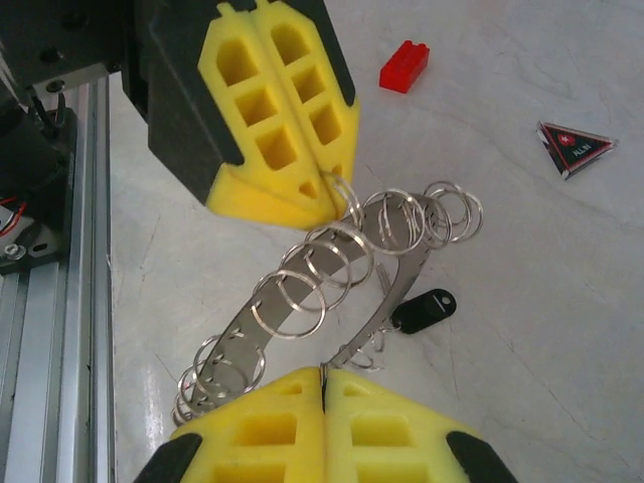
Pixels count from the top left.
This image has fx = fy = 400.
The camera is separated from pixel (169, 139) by 11.5cm.
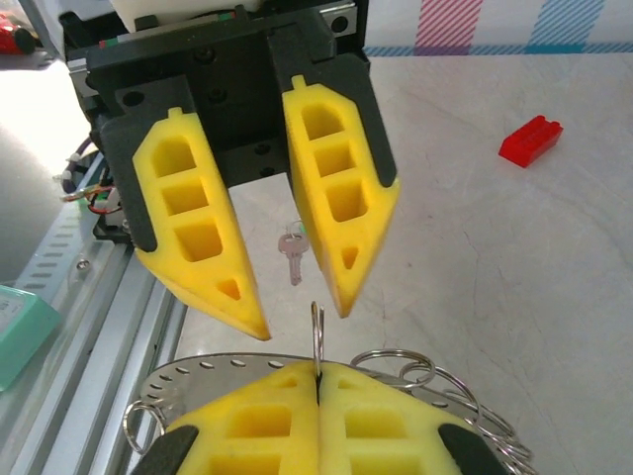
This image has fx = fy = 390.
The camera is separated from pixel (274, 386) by 7.8cm.
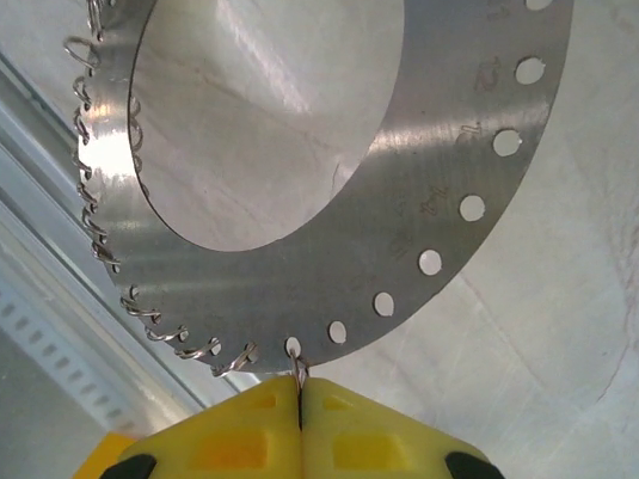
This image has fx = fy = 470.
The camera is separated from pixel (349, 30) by 13.8cm.
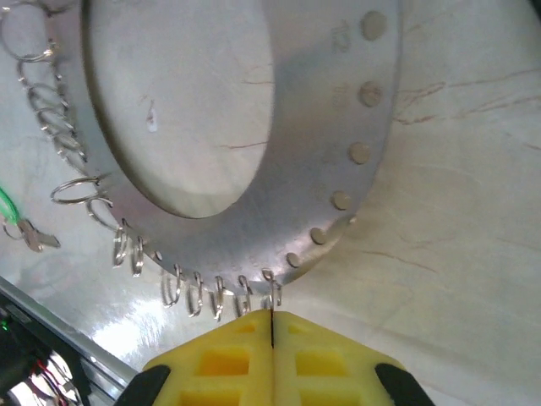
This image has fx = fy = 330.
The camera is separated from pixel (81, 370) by 28.6cm.
